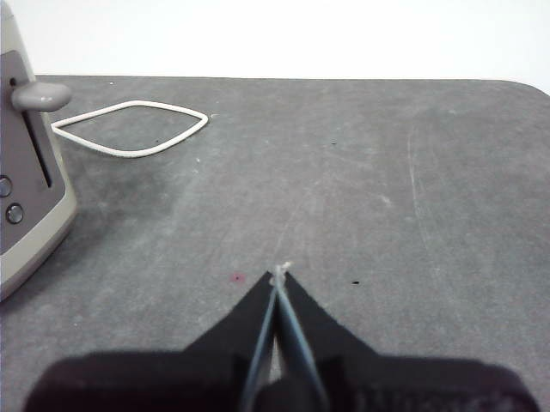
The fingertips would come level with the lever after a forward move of 5.3 inches.
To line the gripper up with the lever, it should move 5.8 inches left and 1.9 inches up.
